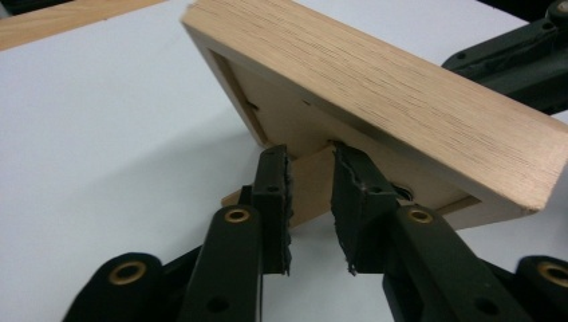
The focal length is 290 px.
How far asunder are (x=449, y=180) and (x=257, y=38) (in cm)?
7.0

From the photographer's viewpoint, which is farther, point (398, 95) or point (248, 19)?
point (248, 19)

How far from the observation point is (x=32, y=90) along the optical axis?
8.89 inches

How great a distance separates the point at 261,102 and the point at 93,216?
0.126m

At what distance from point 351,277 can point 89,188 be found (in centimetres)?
16.9

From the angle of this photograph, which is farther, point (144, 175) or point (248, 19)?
point (144, 175)

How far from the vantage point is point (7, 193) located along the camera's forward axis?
0.175 metres

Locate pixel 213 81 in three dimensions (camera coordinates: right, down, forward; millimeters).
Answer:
(-61, -69, 252)

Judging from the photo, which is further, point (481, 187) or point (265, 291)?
point (265, 291)

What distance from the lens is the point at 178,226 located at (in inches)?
6.82

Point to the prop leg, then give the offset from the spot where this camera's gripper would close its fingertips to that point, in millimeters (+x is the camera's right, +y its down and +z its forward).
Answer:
(308,185), offset (1, 9, 16)

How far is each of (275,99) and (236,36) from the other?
27mm

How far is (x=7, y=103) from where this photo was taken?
216 mm

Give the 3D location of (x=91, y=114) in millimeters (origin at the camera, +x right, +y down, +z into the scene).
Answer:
(-145, -35, 217)

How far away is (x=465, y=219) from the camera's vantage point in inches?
3.48

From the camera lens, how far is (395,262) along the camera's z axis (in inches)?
2.67

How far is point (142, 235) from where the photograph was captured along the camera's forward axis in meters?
0.167

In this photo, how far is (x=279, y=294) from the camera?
156 millimetres
